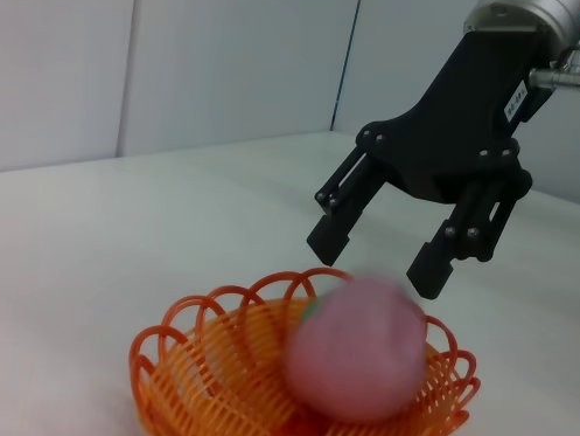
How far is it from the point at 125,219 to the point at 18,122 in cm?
11.7

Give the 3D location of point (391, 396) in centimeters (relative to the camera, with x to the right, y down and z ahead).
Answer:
(3.8, 6.6, 26.8)

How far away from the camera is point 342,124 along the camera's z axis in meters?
0.883

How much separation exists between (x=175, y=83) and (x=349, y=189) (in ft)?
1.147

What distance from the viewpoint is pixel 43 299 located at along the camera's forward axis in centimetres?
36.1

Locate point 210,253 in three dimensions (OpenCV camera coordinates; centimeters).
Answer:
(-5.1, 2.2, 45.6)

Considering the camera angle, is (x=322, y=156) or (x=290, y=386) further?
(x=322, y=156)

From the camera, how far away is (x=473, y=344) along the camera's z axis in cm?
40.4

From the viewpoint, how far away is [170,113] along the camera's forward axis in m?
0.640

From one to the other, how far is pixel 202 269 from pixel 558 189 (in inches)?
19.45

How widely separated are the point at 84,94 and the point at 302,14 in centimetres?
28.5

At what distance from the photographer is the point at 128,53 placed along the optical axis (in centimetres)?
57.7

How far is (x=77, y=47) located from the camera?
53.6 cm

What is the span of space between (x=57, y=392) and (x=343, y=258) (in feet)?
0.788

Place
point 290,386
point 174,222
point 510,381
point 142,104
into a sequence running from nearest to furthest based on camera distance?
1. point 290,386
2. point 510,381
3. point 174,222
4. point 142,104

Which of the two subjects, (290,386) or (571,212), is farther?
(571,212)

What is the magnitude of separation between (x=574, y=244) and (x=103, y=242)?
0.409 meters

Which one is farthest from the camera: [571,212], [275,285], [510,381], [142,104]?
[571,212]

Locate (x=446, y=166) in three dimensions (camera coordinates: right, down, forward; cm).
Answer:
(6.6, -2.2, 29.9)

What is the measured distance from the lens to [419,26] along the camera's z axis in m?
0.806

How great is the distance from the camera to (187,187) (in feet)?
1.881

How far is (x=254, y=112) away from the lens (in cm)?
74.3

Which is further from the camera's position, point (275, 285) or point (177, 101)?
point (177, 101)
